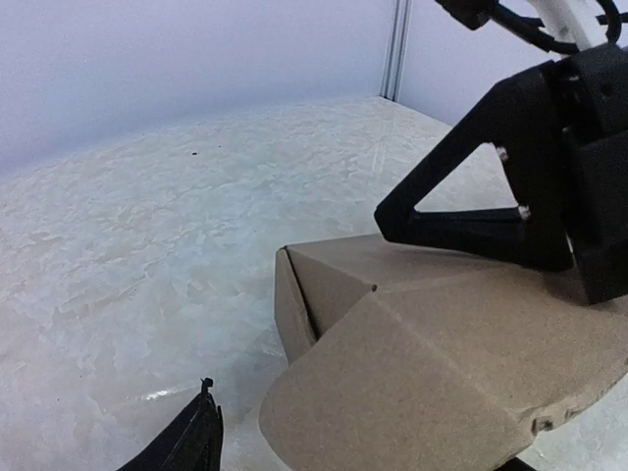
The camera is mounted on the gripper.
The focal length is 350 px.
Relative to the gripper, the box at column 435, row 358 is on the right.
In the wrist view, the vertical jog that puts the tool tip in line with the box is 3.4cm up.
